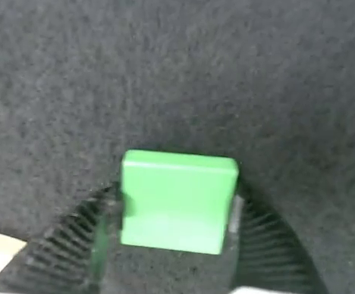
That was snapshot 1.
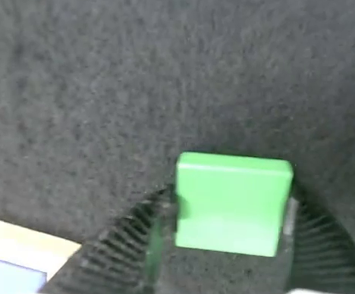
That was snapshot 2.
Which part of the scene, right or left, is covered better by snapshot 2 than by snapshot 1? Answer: left
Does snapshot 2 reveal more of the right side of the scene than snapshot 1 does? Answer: no
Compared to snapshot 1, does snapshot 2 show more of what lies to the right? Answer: no
